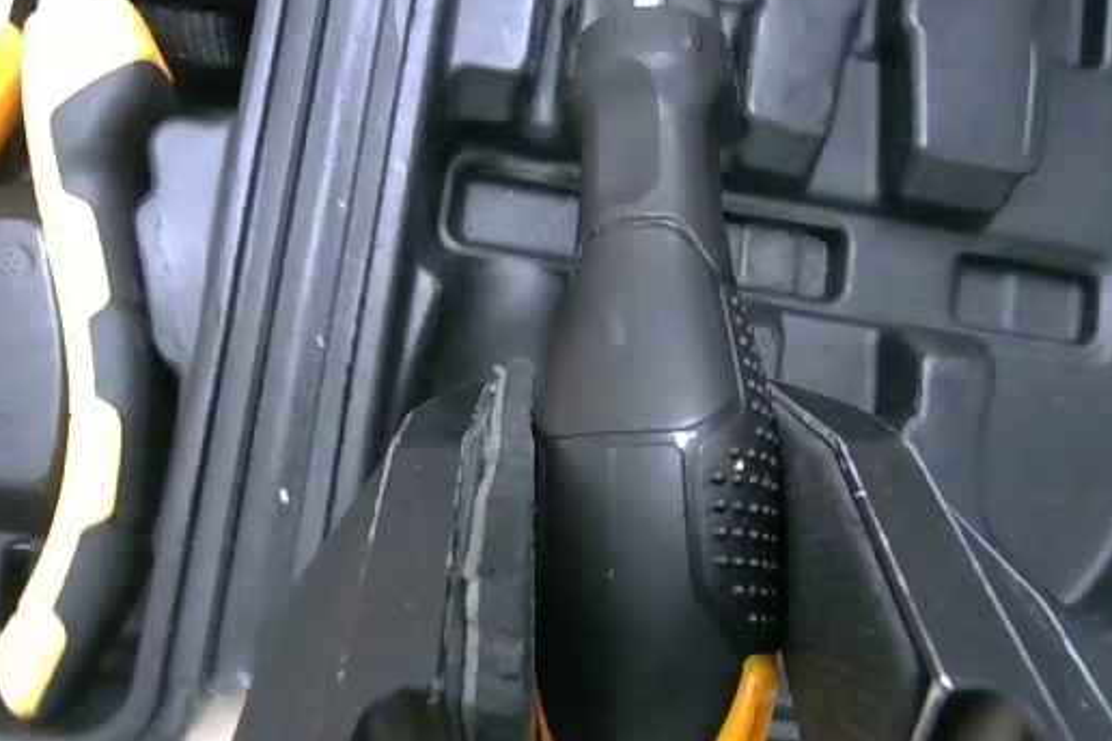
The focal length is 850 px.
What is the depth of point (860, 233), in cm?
13.1
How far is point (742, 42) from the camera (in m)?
0.13
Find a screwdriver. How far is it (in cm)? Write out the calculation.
Location: (641, 270)
Endpoints: (547, 359), (758, 357)
Size in the image = √((758 - 547)² + (359 - 357)²) = 211 px
Physical size ≈ 2.1 cm
Depth = focal length × physical size / size in the image = 850 × 2.1 / 211 = 8.5 cm
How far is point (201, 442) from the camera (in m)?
0.10
